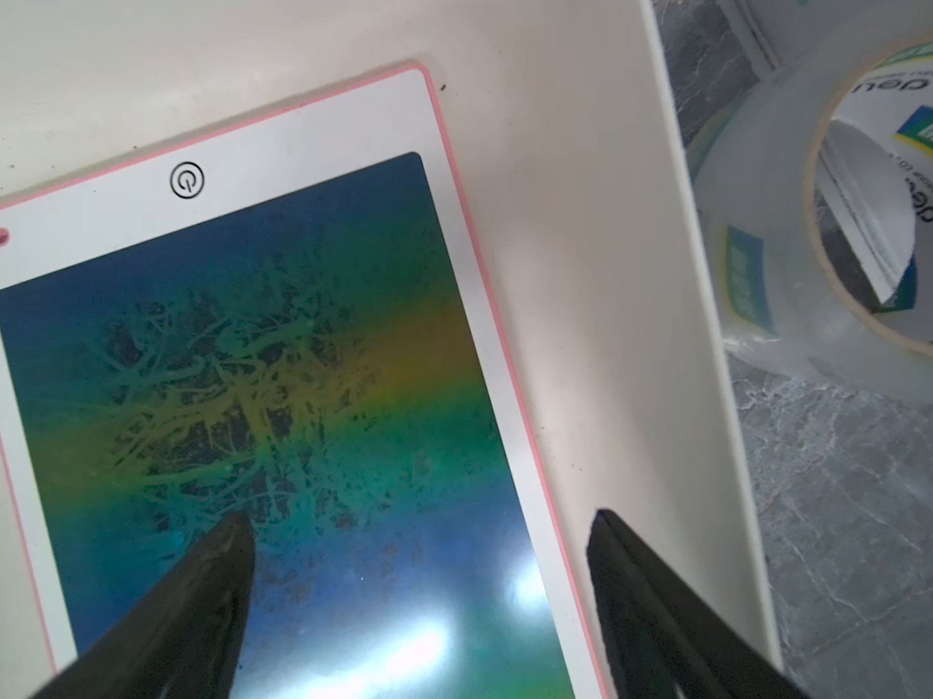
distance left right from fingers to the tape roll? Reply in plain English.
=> Around 106 millimetres to the right.
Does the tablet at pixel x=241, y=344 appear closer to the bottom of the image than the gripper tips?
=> No.
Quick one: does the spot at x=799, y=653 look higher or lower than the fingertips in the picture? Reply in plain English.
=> In the picture, the spot at x=799, y=653 appears lower than the fingertips.
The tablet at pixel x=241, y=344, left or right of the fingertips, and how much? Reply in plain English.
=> For the tablet: 68 millimetres to the left.
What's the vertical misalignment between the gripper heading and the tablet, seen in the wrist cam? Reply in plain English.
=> Looks like 2 millimetres up.
